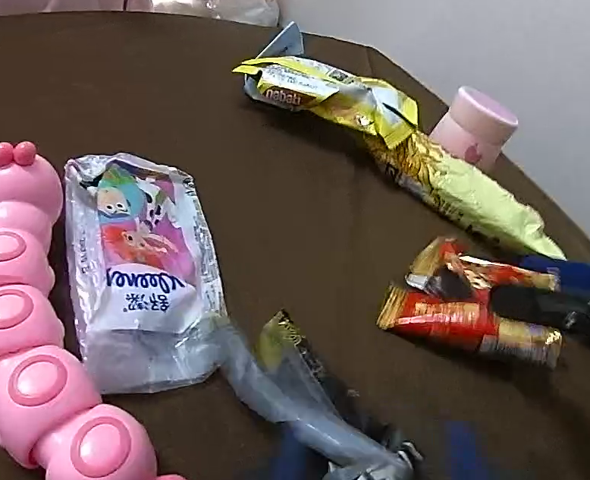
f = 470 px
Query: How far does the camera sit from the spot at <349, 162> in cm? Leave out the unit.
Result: 29.7
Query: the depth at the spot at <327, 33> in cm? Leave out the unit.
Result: 151.0
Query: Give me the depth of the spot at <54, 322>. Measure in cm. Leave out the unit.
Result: 12.5
